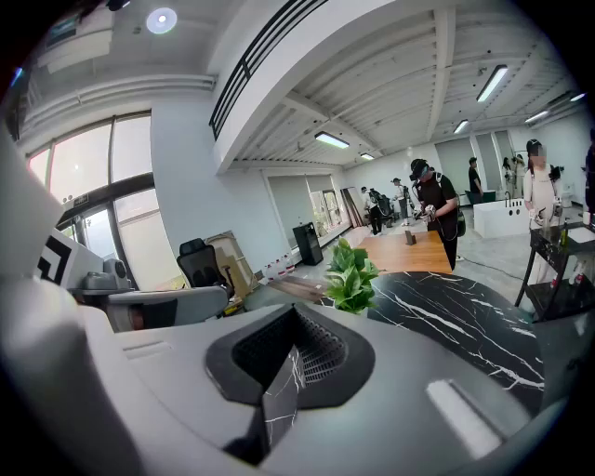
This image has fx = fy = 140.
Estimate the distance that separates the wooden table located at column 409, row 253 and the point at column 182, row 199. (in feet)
11.2
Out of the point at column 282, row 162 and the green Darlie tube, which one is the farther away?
no green Darlie tube in view
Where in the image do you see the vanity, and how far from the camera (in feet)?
no vanity in view
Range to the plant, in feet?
1.3
